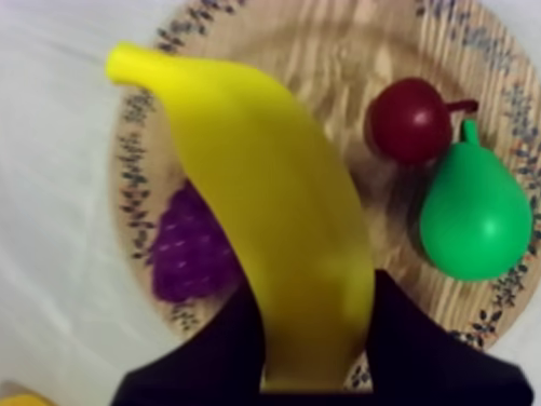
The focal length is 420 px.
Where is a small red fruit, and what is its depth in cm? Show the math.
Location: (410, 118)
Edge pixels: (372, 102), (450, 138)
Size in pixels = √((450 − 372)² + (138 − 102)²) = 86 px
True size ≈ 5.1 cm
Depth = focal length × true size / size in pixels = 420 × 5.1 / 86 = 24.9 cm
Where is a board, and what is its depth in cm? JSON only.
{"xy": [538, 123], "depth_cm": 24.5}
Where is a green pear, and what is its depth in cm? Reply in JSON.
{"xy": [474, 211], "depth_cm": 21.4}
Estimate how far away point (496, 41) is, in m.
0.24
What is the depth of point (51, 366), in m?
0.36
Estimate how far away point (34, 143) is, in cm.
31.8
